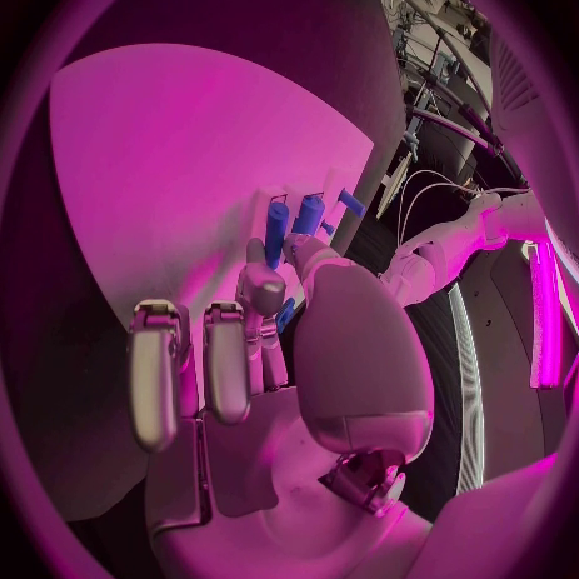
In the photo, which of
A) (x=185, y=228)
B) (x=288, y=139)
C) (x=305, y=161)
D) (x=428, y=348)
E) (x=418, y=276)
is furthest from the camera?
(x=428, y=348)

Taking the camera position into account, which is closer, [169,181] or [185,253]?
[169,181]

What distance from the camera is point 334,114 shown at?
0.127 metres

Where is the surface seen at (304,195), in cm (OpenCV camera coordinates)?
(1.3, -6.4, 13.5)

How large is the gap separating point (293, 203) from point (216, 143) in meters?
0.076

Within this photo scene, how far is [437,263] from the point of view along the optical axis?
0.281m

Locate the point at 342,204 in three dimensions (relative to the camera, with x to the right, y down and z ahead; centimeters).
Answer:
(9.5, -12.4, 28.2)

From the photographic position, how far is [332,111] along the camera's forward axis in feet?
0.402

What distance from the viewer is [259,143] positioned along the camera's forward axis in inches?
3.60

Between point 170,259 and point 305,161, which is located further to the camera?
point 305,161

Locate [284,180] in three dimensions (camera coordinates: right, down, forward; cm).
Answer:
(-0.4, -7.4, 13.2)

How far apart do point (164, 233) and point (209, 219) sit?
1.17 inches

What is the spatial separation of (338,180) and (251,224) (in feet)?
0.485

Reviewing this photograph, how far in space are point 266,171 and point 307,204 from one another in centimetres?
4.3

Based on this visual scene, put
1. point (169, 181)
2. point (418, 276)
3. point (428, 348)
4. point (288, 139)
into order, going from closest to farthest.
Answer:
point (169, 181)
point (288, 139)
point (418, 276)
point (428, 348)

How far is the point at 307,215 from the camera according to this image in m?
0.143

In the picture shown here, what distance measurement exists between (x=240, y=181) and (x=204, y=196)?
2.7cm

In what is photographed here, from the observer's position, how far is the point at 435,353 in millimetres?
1360

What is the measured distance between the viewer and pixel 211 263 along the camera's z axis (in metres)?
0.117

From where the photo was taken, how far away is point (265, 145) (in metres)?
0.096

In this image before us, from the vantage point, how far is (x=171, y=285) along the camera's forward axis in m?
0.095

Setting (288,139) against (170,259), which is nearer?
(170,259)

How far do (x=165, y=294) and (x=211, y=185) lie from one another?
0.063m
